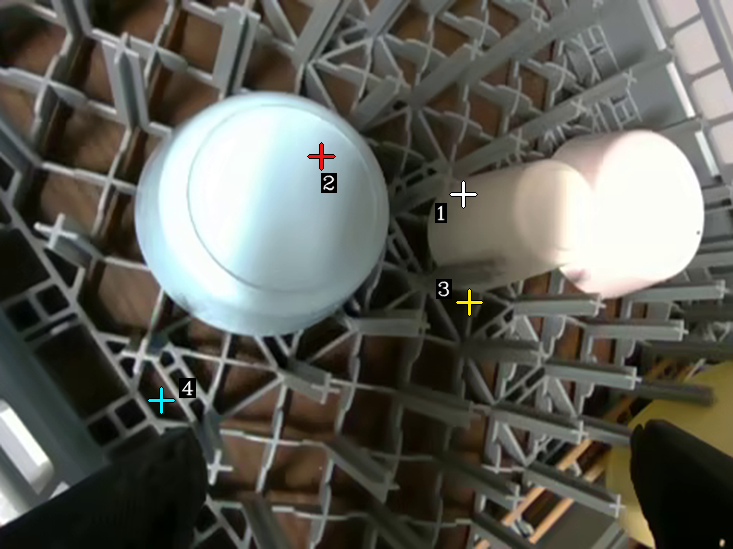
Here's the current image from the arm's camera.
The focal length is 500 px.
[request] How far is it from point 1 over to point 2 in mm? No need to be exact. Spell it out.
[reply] One hundred ten millimetres
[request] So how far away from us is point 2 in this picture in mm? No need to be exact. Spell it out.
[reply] Two hundred eighteen millimetres
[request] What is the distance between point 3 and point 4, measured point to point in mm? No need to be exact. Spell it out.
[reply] One hundred ninety-five millimetres
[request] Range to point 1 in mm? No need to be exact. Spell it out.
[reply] Two hundred ninety-six millimetres
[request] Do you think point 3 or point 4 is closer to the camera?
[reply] Point 4
